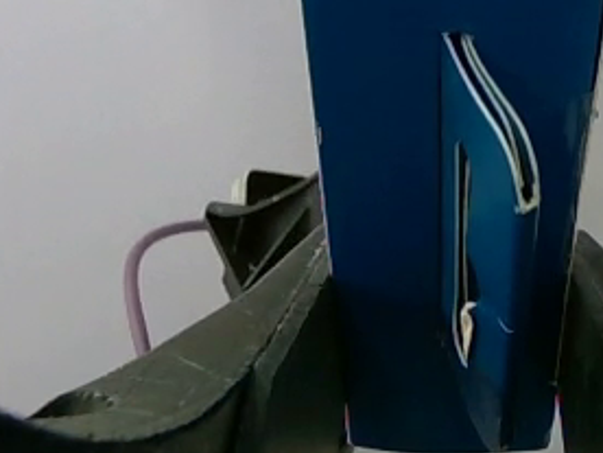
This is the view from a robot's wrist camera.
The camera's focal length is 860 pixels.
In this image, the depth of the spot at pixel (208, 112) is roughly 69.2 cm.
In this image, the depth of the spot at pixel (14, 438) is roughly 4.5 cm.
In this image, the depth of the spot at pixel (538, 289) is roughly 11.5 cm.
In this image, the depth of the spot at pixel (33, 294) is roughly 70.3 cm.
In this image, the depth of the spot at pixel (365, 228) is roughly 11.2 cm.
In this image, the depth of the spot at pixel (350, 88) is roughly 9.7 cm.
The spot at pixel (440, 64) sits 9.3 cm from the camera.
distance from the spot at pixel (440, 64) to the spot at pixel (14, 438) is roughly 6.3 cm
